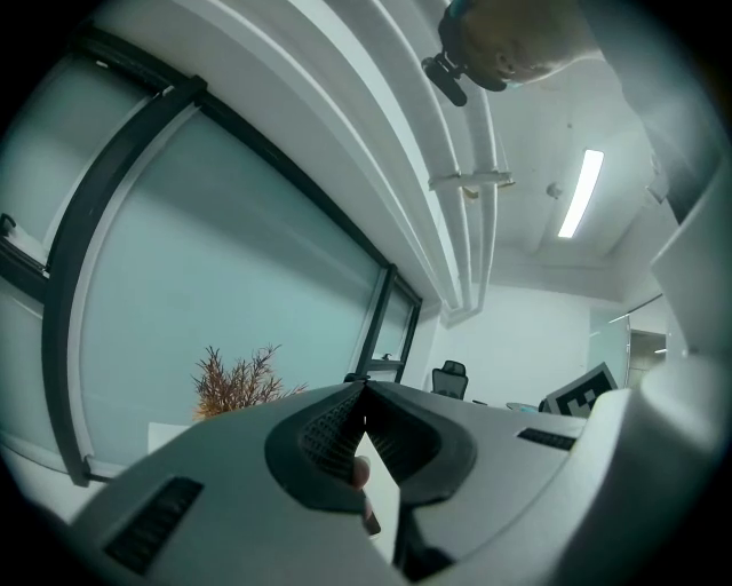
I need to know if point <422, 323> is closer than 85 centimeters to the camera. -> No
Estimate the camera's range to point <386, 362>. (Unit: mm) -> 1680 millimeters
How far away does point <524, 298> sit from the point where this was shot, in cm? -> 223.2 centimeters
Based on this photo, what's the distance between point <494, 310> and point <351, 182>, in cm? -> 287.5 centimeters
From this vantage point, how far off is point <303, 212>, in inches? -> 33.6 inches
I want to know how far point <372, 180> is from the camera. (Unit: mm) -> 730 millimeters
